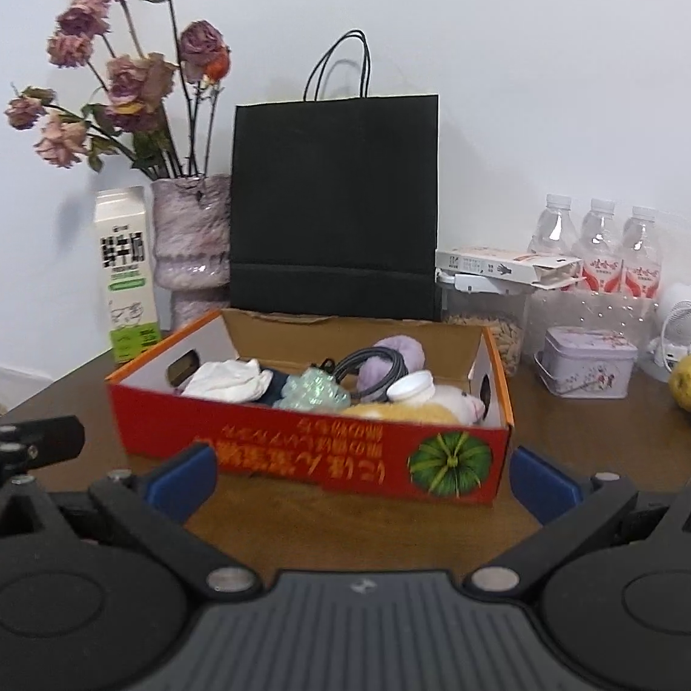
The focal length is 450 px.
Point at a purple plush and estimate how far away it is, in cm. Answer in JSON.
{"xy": [407, 350], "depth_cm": 45.7}
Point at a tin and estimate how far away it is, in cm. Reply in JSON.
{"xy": [587, 360], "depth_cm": 46.3}
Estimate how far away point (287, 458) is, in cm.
32.6
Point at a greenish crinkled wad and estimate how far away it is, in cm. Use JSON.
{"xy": [311, 389], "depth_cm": 36.3}
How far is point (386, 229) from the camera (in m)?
0.487
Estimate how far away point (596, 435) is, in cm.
39.9
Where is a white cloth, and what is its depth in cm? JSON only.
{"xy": [230, 380], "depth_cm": 37.1}
